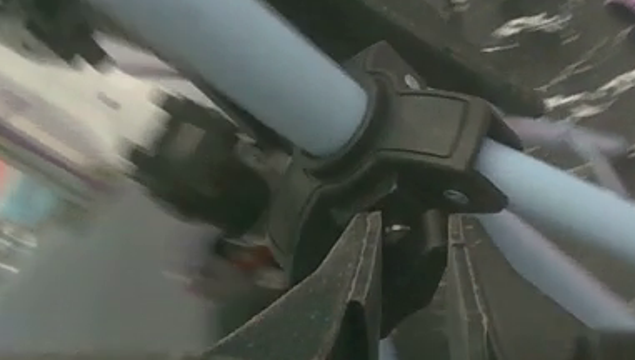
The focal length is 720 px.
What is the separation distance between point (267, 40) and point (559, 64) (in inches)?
17.35

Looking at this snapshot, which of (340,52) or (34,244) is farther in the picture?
(34,244)

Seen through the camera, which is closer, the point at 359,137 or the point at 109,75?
the point at 359,137

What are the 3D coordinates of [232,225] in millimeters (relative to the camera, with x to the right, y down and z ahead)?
(-68, 37, 626)

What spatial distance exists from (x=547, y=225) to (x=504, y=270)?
0.164 ft

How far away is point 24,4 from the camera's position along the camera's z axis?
33.7cm

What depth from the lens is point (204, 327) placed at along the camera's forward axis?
65.9cm

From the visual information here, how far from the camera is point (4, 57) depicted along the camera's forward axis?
52.4cm

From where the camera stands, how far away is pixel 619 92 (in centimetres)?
47.4

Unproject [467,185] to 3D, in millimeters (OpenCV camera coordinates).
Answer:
(30, 1, 142)

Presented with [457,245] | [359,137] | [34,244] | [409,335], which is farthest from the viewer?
[34,244]

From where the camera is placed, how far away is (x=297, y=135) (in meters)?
0.149

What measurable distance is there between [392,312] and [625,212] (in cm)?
5.5

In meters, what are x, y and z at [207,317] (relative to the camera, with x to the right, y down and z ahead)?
(-0.093, 0.120, 0.665)

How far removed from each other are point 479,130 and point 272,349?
0.249ft

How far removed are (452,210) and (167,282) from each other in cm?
62.4

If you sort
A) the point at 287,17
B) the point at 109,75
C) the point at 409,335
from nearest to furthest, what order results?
the point at 287,17, the point at 409,335, the point at 109,75

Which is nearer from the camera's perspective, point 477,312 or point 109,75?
point 477,312

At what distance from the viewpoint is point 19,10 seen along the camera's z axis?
0.340 meters

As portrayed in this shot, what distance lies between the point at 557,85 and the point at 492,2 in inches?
5.67

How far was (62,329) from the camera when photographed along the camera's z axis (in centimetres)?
83.9

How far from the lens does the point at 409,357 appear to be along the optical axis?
0.482m

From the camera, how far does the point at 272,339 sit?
3.33 inches
